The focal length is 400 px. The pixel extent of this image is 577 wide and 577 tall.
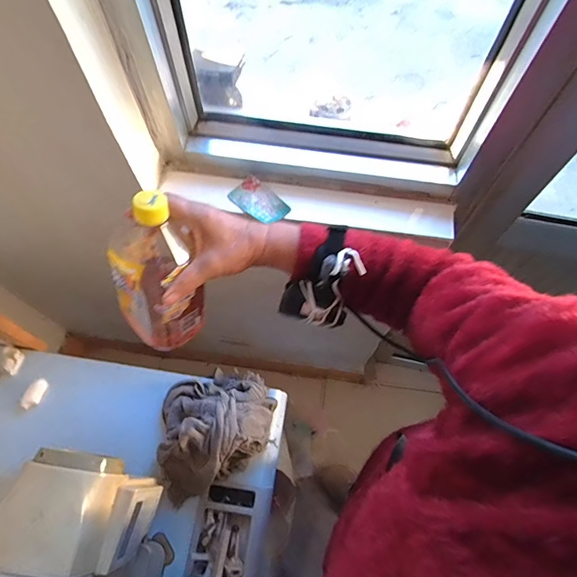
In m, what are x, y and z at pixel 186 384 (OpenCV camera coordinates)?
(-0.158, 0.149, 0.614)

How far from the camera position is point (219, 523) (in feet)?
1.861

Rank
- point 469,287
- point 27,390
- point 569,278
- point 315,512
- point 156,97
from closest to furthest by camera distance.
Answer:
1. point 469,287
2. point 156,97
3. point 27,390
4. point 569,278
5. point 315,512

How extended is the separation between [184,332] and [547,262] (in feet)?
2.171

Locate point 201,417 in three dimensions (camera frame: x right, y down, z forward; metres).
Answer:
(-0.125, 0.184, 0.566)

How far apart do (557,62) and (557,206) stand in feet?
6.651

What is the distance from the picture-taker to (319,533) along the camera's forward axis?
3.789 feet

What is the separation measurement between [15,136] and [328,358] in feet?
3.164

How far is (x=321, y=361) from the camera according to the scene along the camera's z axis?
4.166 feet

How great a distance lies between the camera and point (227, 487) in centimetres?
57.9

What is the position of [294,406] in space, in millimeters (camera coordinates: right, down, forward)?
(20, 398, 1332)

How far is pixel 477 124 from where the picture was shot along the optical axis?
52.3 centimetres

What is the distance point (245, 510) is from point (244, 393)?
16.4 centimetres

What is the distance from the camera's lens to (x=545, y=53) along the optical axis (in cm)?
46.6

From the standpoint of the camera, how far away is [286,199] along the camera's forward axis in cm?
61.4

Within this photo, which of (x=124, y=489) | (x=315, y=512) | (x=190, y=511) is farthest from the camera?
(x=315, y=512)

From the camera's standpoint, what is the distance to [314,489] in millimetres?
1231

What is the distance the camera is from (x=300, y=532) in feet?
3.779

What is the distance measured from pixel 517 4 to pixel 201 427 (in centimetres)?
61.6

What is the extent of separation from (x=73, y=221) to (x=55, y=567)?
50.7 cm

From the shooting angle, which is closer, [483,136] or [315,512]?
[483,136]

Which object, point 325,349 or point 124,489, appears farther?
point 325,349

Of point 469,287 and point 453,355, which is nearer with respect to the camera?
point 453,355
